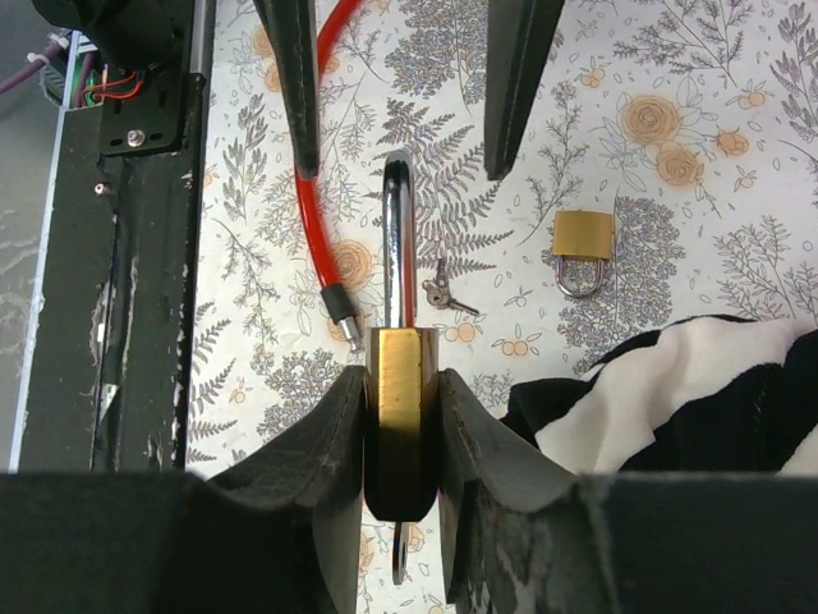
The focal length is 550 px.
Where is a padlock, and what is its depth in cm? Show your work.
Pixel: (582, 227)
Edges: (582, 211), (582, 297)
Span in pixels = 297 − 211 = 86 px
True span ≈ 5.6 cm
Distance = focal length × true span / span in pixels = 550 × 5.6 / 86 = 35.8 cm
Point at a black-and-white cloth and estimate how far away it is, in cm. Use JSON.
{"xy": [725, 393], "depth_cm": 25.5}
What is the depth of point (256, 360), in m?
0.386
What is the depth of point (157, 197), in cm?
43.2
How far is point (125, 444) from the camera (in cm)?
38.5
